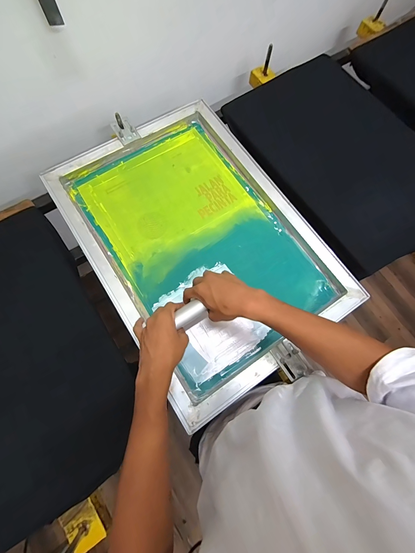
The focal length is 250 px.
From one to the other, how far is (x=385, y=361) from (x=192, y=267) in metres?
0.390

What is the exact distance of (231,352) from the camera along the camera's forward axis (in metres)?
0.523

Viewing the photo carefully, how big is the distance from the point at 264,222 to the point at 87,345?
520mm

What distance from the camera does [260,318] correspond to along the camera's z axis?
37.1 cm

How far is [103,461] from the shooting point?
504mm

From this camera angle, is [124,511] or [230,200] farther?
[230,200]

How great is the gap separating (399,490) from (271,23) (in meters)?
1.155

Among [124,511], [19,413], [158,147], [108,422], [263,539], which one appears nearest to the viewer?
[263,539]

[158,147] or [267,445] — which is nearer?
[267,445]

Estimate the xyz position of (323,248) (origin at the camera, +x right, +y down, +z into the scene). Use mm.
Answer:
(270, -65, 580)

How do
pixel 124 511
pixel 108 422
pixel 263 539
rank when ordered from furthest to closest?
pixel 108 422 → pixel 124 511 → pixel 263 539

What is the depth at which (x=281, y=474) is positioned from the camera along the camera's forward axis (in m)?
0.247

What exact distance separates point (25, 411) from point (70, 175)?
520 mm

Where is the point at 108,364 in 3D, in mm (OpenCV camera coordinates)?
(-243, 216, 615)

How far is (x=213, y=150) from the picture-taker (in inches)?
26.39

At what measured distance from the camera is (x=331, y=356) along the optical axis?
0.348 meters

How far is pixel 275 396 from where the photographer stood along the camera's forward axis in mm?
397

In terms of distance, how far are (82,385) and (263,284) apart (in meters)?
0.460

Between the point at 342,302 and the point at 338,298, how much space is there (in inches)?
1.02

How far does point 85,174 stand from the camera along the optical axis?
635 mm

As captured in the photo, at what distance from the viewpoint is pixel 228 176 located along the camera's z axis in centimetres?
65.0

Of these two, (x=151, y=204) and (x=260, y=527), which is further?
(x=151, y=204)

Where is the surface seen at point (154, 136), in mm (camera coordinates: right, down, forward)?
(-140, -368, 658)
